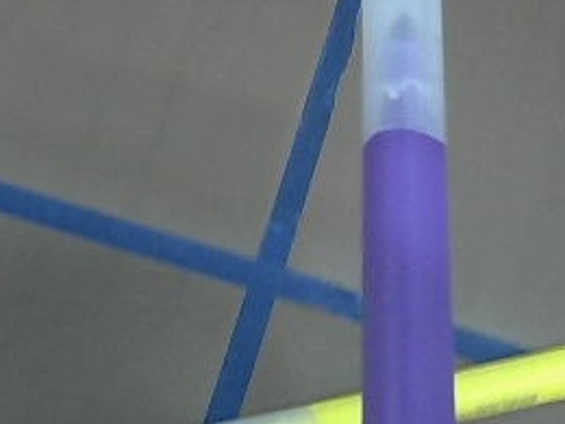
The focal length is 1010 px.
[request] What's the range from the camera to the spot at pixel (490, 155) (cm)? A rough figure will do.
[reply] Approx. 36 cm
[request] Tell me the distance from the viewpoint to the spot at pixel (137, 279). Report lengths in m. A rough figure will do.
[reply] Approx. 0.33 m
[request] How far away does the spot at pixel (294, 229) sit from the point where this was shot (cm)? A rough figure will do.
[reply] Approx. 34 cm
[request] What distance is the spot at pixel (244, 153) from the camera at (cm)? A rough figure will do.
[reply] Approx. 35 cm
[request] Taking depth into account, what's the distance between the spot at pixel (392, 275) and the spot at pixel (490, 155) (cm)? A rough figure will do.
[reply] Approx. 21 cm
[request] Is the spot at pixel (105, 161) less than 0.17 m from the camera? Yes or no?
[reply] No
